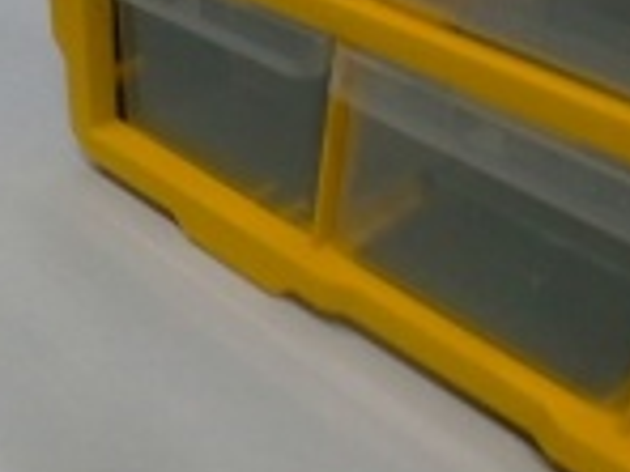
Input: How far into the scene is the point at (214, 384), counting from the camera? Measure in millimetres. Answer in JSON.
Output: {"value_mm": 319}
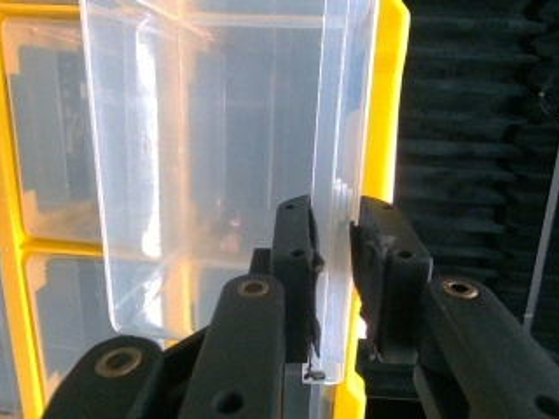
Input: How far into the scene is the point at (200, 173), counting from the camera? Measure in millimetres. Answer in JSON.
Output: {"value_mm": 190}
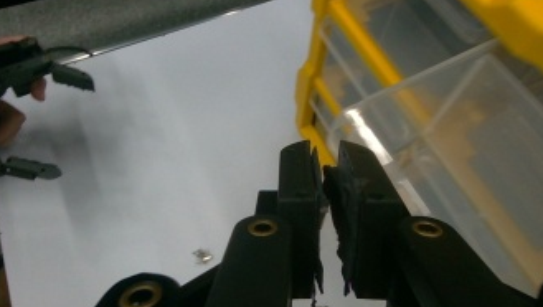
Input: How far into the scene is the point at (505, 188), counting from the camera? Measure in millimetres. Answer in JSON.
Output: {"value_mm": 175}
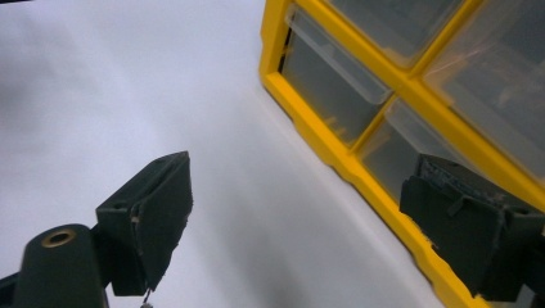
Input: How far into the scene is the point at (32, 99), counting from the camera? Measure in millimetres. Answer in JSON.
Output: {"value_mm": 255}
